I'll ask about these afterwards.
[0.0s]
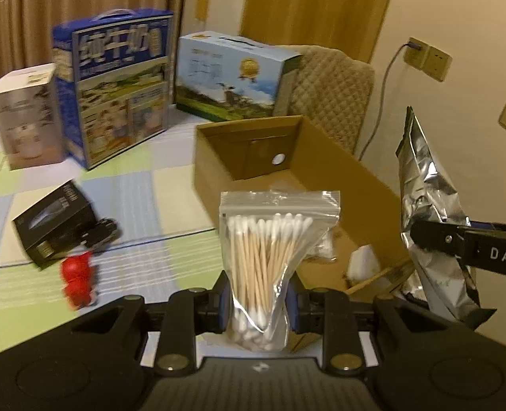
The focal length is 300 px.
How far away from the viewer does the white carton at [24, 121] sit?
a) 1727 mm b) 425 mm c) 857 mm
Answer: b
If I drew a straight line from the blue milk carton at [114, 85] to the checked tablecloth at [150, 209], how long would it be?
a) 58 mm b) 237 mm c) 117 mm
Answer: b
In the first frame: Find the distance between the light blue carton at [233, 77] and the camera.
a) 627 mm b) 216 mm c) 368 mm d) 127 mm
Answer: a
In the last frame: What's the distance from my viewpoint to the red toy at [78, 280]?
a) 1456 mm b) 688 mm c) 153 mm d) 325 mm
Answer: d
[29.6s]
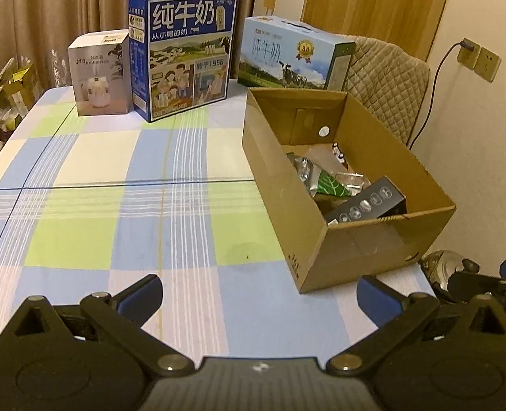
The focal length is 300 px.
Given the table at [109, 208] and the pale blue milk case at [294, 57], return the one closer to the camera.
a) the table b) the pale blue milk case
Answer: a
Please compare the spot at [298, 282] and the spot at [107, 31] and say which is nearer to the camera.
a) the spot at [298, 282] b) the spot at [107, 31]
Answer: a
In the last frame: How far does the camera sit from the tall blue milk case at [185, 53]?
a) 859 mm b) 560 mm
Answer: b
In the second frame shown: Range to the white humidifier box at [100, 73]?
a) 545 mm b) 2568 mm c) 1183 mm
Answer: a
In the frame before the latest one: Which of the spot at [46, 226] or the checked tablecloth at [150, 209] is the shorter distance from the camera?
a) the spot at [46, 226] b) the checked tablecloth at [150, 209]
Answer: a
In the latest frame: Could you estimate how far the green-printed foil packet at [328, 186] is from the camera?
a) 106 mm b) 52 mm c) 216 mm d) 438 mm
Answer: d
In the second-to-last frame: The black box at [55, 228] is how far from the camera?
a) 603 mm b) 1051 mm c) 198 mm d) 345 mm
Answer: d
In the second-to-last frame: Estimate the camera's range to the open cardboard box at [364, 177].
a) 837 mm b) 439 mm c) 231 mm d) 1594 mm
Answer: b
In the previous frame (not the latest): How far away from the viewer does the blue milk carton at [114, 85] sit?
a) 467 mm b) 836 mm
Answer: a
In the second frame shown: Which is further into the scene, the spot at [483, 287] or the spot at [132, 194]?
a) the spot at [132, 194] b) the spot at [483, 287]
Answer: a
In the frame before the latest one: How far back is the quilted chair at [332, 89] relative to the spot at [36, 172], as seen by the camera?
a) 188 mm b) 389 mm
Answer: b
